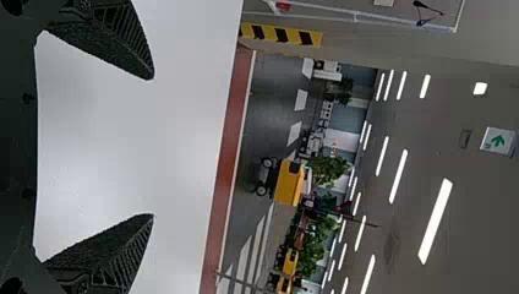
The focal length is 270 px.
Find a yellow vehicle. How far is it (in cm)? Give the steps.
Pixel: (290, 178)
Opposite edges: (286, 203), (294, 162)
Size in pixels = √((294 − 286)² + (203 − 162)²) = 42 px
Real size ≈ 69.3 cm
Distance = focal length × real size / size in pixels = 270 × 69.3 / 42 = 445.5 cm
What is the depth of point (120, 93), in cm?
29.1
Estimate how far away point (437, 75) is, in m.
2.307
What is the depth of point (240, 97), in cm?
314.3
